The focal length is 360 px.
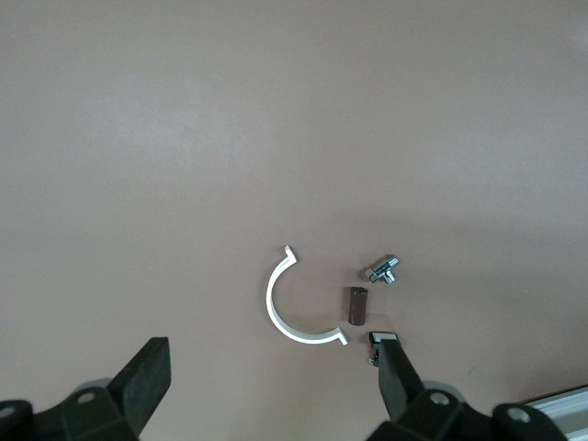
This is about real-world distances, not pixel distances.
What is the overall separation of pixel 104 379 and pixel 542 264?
2.686 ft

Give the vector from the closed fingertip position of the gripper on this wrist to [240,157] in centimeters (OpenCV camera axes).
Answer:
(-8.4, -17.4, 42.9)

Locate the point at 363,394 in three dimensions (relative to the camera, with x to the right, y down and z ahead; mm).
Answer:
(123, 316, 658)

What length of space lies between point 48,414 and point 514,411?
0.135 m

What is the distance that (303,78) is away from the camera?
575 mm

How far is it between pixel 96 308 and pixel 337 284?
1.418ft

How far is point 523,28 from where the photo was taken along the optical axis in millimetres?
566

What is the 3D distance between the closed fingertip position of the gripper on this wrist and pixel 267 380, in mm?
540

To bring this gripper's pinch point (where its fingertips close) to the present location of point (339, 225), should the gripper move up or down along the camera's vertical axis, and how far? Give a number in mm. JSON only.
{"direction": "up", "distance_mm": 60}

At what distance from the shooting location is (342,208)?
1.992 feet

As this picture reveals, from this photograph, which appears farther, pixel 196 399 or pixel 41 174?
pixel 196 399

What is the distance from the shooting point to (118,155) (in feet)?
1.941

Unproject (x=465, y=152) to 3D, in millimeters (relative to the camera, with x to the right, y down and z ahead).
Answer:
(283, -120, 594)

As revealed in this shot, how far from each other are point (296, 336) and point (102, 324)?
34.9 cm

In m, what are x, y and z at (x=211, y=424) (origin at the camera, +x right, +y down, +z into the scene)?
(-0.160, 0.376, 0.666)

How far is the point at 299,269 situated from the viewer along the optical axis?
623 mm

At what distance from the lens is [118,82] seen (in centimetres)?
57.4

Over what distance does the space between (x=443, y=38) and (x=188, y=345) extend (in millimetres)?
679

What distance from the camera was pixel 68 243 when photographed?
24.14 inches

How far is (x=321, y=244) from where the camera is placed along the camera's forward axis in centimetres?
61.7

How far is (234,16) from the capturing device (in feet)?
1.840

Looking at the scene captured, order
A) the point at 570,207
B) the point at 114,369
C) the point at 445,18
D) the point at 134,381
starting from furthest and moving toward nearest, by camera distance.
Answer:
the point at 114,369, the point at 570,207, the point at 445,18, the point at 134,381

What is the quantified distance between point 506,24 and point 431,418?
66.9 centimetres

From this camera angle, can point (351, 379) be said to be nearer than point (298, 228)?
No

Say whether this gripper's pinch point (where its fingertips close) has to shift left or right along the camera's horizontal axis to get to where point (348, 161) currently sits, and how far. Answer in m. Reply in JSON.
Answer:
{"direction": "right", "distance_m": 0.097}

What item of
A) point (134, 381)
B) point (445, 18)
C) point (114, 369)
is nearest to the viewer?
point (134, 381)

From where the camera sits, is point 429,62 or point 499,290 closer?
point 429,62
